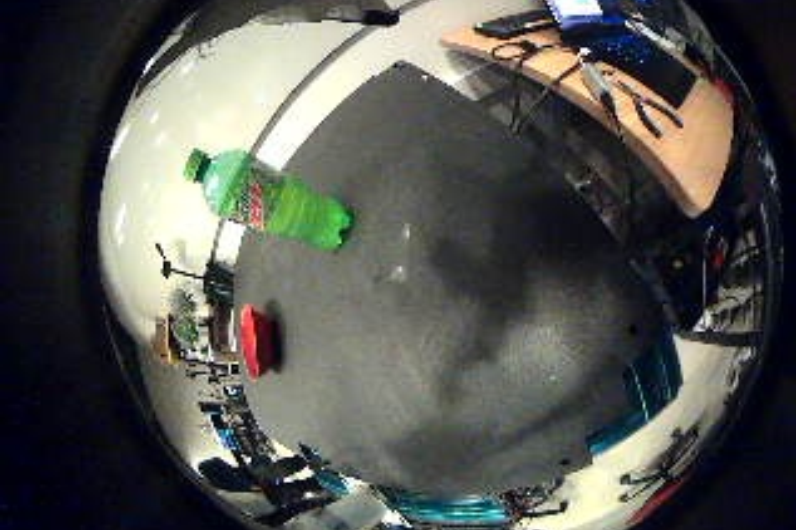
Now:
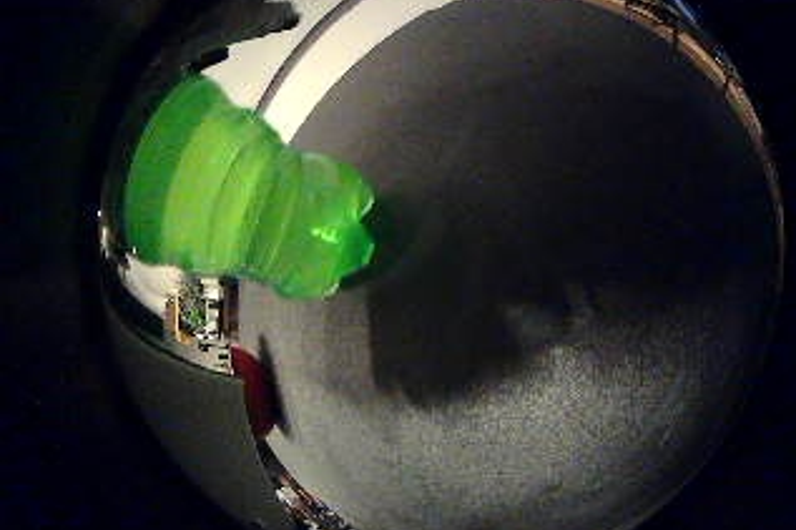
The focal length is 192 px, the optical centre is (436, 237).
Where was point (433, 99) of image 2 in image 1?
[357, 170]
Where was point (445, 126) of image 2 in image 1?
[359, 183]
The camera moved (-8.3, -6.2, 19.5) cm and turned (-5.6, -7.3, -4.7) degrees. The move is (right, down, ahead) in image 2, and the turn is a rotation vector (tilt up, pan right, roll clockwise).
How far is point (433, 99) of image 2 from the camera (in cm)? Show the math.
Same point in image 1: (357, 170)
Lens distortion: too large to triangulate
Depth by eye: about 11.0 cm
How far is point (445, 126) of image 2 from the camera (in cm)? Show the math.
Same point in image 1: (359, 183)
Lens distortion: too large to triangulate
Depth by eye: about 9.5 cm
